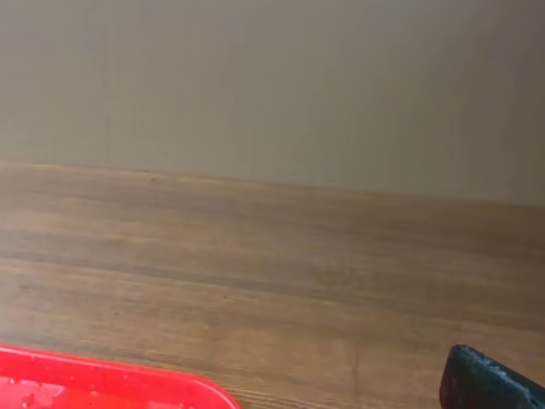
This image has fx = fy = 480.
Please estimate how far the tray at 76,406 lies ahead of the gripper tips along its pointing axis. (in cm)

14 cm

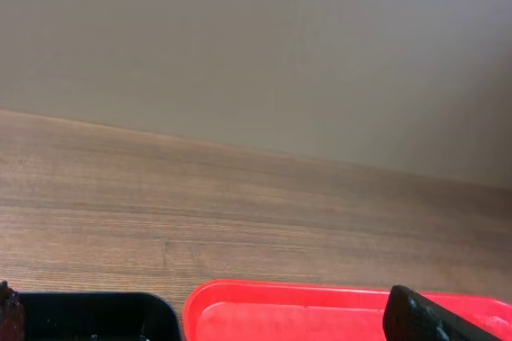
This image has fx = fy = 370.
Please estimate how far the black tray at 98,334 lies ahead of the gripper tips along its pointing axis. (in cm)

12 cm

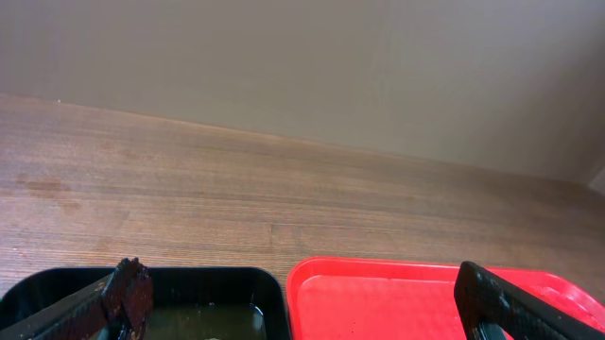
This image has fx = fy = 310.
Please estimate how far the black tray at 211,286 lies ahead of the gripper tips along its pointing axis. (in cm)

12 cm

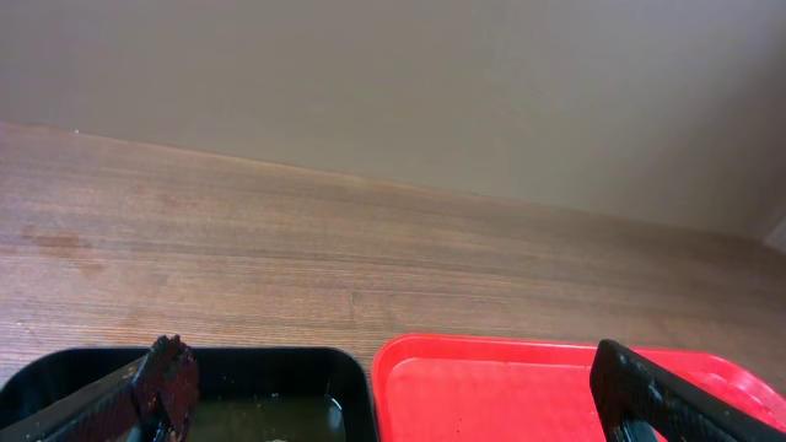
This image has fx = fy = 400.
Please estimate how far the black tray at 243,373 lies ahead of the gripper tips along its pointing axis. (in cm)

11 cm

